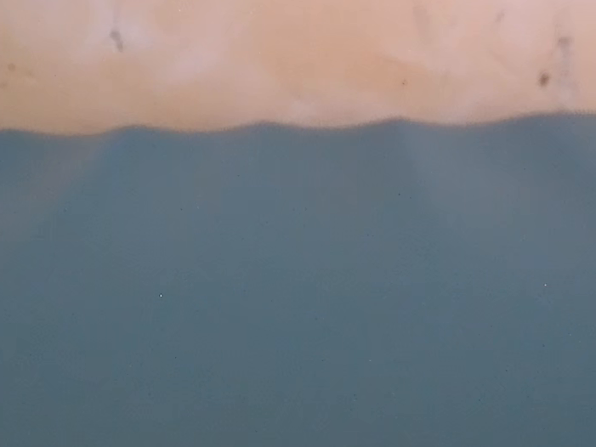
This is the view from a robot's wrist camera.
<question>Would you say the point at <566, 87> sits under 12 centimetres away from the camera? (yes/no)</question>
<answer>Yes</answer>
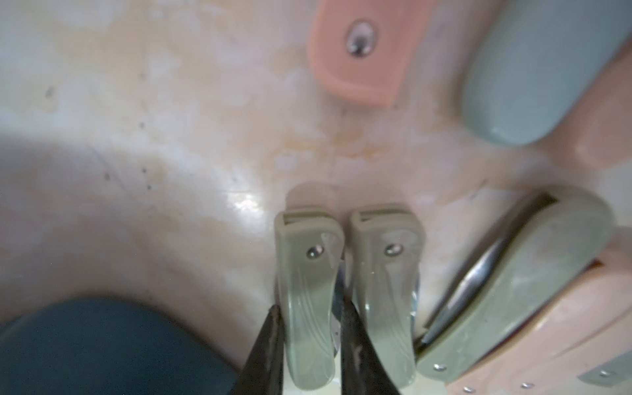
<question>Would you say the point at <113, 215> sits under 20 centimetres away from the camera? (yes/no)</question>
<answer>Yes</answer>
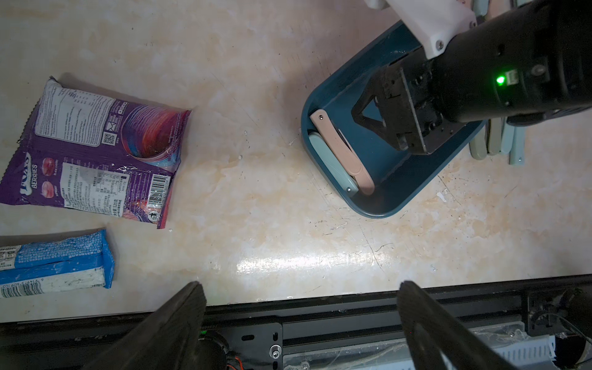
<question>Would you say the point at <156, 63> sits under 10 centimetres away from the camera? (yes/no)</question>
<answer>No</answer>
